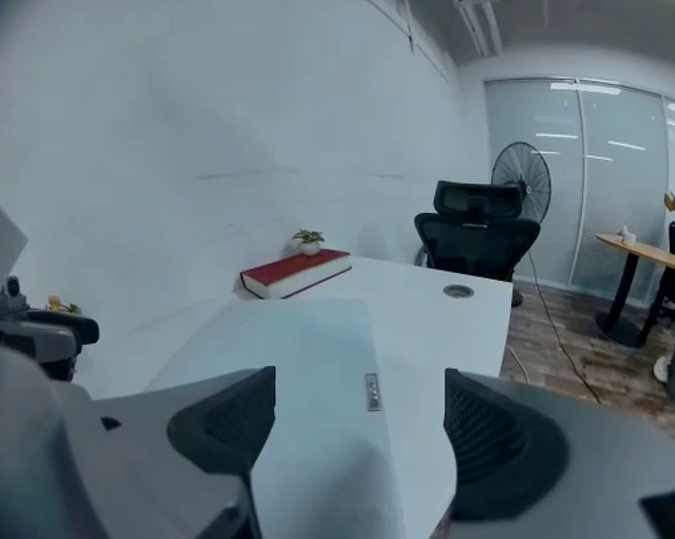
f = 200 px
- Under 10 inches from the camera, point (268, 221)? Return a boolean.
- false
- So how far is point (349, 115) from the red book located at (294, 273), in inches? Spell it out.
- twenty-seven inches
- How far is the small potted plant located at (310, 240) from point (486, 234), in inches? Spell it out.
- twenty-six inches
